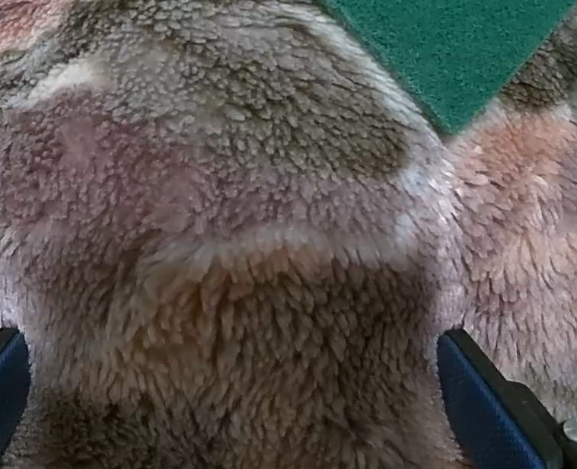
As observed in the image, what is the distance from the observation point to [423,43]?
0.325ft

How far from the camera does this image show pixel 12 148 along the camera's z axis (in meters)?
0.085

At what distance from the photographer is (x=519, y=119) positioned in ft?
0.329

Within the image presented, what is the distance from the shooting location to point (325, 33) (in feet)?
0.324

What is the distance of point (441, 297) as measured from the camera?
0.285ft

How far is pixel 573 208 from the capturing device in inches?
3.75

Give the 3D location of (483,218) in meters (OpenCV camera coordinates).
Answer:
(0.041, -0.003, 0.092)

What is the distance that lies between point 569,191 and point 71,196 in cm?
10.9

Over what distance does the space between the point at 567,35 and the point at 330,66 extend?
0.251 ft

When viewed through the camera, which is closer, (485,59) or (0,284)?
(0,284)

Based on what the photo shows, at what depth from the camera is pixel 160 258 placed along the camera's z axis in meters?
0.082

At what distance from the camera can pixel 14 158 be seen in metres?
0.084

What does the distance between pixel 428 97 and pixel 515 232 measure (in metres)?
0.035

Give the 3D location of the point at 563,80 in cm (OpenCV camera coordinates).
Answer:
(7.5, -3.9, 10.6)

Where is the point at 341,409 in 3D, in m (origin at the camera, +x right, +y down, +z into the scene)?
(0.010, 0.032, 0.081)

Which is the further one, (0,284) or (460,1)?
(460,1)

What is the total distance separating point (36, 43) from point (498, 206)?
112 millimetres

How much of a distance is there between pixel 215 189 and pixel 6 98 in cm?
5.4

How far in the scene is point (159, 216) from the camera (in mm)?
83

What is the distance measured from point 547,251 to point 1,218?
0.376 ft
